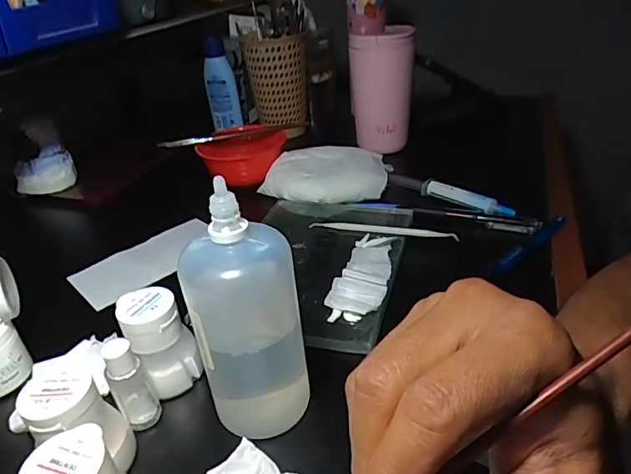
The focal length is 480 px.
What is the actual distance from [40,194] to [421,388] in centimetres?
59.0

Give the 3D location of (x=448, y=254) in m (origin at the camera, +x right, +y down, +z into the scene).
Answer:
(0.121, 0.016, 0.434)

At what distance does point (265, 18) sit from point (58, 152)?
324 mm

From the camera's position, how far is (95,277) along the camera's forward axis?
43.5 centimetres

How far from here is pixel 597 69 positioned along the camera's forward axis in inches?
31.64

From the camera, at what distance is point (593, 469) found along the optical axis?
0.155 m

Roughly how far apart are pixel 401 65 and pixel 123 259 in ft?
1.209

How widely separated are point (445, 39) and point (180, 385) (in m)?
0.456

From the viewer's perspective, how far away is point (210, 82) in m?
0.684

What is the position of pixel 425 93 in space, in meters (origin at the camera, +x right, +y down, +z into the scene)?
(0.185, -0.241, 0.802)

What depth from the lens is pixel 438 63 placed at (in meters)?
0.631

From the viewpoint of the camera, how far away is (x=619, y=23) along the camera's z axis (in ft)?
2.336

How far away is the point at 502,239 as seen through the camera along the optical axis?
45.4 cm

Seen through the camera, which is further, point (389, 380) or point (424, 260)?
point (424, 260)

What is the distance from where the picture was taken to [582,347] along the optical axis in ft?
0.748

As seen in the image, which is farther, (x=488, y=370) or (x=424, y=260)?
(x=424, y=260)

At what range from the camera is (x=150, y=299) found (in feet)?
1.013

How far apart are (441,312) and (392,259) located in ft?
0.788

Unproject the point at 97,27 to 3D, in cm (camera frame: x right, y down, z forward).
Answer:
(-20.3, -19.5, 44.2)

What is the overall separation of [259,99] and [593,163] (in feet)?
2.386

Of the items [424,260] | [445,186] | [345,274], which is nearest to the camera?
[345,274]

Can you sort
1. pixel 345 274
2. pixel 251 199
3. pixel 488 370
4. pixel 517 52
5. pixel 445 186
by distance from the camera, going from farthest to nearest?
pixel 517 52, pixel 251 199, pixel 445 186, pixel 345 274, pixel 488 370
